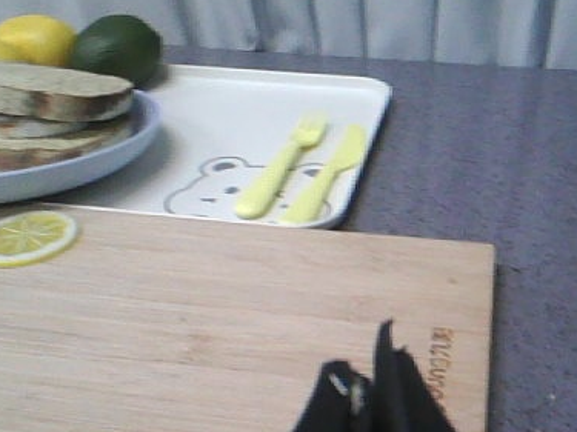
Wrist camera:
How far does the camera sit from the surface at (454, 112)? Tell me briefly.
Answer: 65.6 centimetres or so.
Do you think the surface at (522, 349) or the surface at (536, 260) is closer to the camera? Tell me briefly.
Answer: The surface at (522, 349) is the nearer one.
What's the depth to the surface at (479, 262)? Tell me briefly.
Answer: It's roughly 42.7 centimetres from the lens.
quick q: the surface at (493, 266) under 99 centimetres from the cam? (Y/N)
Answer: Y
